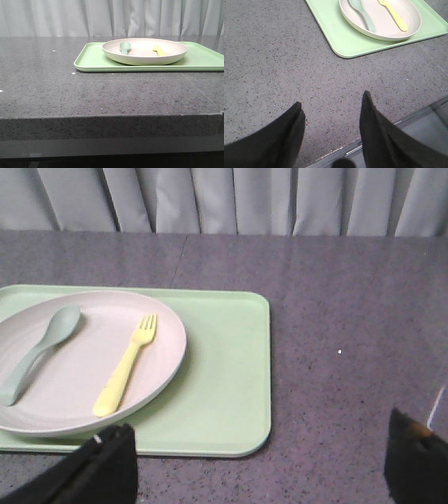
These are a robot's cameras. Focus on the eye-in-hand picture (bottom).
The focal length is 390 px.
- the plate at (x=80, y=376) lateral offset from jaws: 18.8 cm to the left
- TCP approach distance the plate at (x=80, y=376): 28.3 cm
